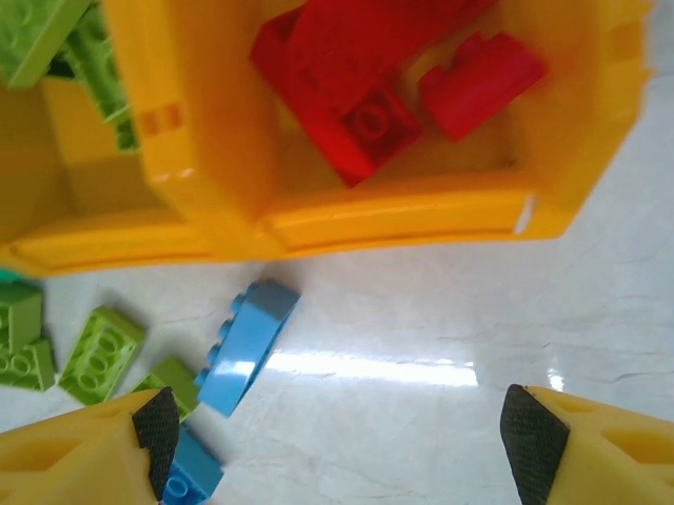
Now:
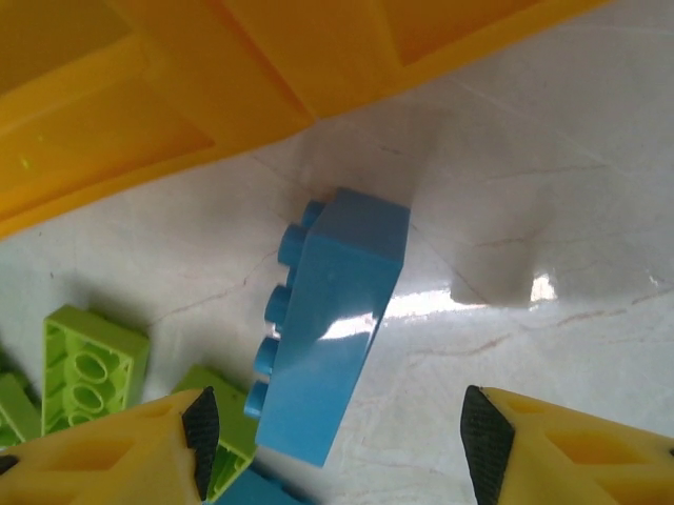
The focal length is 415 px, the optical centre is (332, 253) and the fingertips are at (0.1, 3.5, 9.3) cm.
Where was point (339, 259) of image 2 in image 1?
[255, 315]
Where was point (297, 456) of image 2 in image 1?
[217, 408]
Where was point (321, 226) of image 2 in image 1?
[252, 298]
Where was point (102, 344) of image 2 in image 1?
[121, 331]
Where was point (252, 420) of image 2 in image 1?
[197, 387]
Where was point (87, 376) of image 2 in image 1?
[103, 349]
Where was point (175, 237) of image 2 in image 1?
[178, 282]
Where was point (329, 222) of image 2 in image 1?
[256, 296]
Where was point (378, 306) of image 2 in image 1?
[267, 339]
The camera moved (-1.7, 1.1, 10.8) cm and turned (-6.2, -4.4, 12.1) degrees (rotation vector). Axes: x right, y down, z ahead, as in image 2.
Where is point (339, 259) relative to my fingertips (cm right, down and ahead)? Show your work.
In image 1: (255, 315)
Lens distortion: small
With the camera's turn undone = (255, 315) rotated by (6.2, 4.4, -12.1) degrees = (298, 281)
Parallax in x = 298 - 339 = -41 px
Pixels from centre = 298 - 332 = -34 px
Depth = (focal length × move right - pixels from centre × move ahead) / parallax = (415 × (-1.7) - (-34) × 10.8) / (-41) = (-705.5 - (-367.2)) / (-41) = -338.3 / (-41) = 8.3 cm
Right of the camera = (x - centre x) × depth / focal length = (339 - 332) × 8.3 / 415 = 0.1 cm
Down from the camera = (y - centre y) × depth / focal length = (259 - 253) × 8.3 / 415 = 0.1 cm
Offset = (right, down, depth) - fingertips = (0.1, 0.1, 8.3) - (0.1, 3.5, 9.3) = (0.0, -3.4, -1.0) cm
Would the fingertips close on that exact spot? no
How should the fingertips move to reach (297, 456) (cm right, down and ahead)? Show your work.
In image 1: (217, 408)
Lens distortion: small
With the camera's turn undone = (217, 408) rotated by (6.2, 4.4, -12.1) degrees = (282, 373)
Parallax in y = 373 - 456 = -83 px
Pixels from centre = 373 - 253 = 120 px
Depth = (focal length × move down - pixels from centre × move ahead) / parallax = (415 × 1.1 - 120 × 10.8) / (-83) = (456.5 - 1296) / (-83) = -839.5 / (-83) = 10.1 cm
Right of the camera = (x - centre x) × depth / focal length = (297 - 332) × 10.1 / 415 = -0.9 cm
Down from the camera = (y - centre y) × depth / focal length = (456 - 253) × 10.1 / 415 = 4.9 cm
Offset = (right, down, depth) - fingertips = (-0.9, 4.9, 10.1) - (0.1, 3.5, 9.3) = (-1.0, 1.4, 0.8) cm
Would the fingertips close on that exact spot? maybe
